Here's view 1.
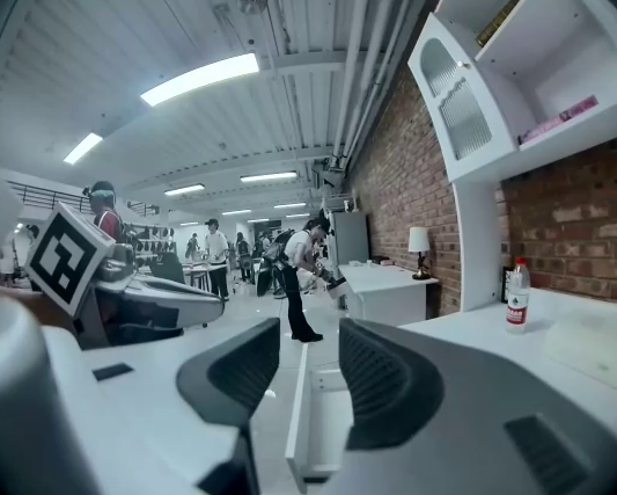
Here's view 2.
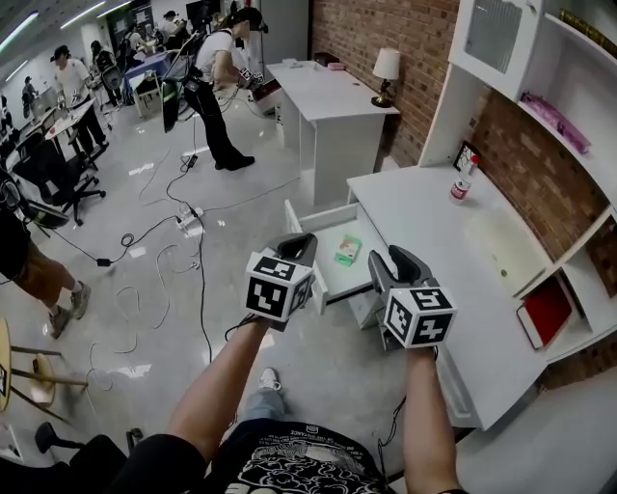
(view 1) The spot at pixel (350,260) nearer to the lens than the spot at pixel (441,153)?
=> No.
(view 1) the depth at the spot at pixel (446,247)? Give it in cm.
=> 98.5
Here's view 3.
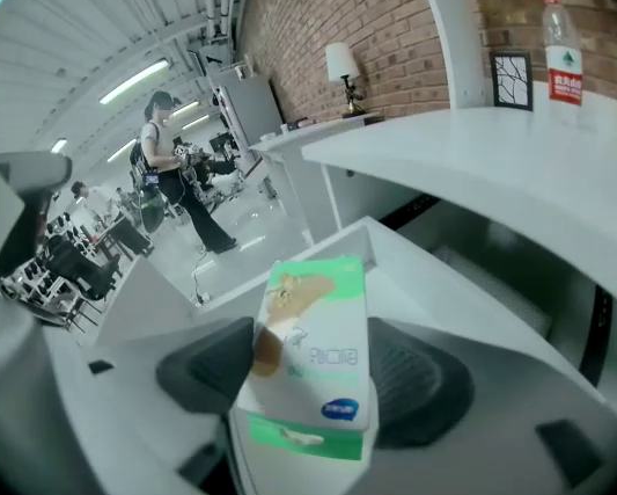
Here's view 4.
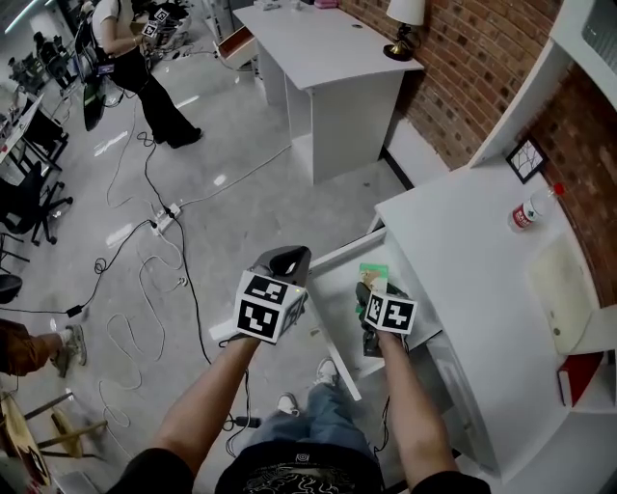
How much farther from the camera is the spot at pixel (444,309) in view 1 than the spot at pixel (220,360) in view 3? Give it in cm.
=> 97.3
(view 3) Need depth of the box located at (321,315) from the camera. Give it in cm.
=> 9.8
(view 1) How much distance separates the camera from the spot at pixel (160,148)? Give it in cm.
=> 230.3
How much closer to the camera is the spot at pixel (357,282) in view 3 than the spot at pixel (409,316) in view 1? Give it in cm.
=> 101.0
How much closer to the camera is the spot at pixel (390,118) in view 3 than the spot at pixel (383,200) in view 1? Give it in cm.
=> 131.0
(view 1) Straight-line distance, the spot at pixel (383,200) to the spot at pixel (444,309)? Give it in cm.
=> 141.5
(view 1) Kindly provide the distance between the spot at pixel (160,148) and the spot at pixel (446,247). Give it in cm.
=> 425.7
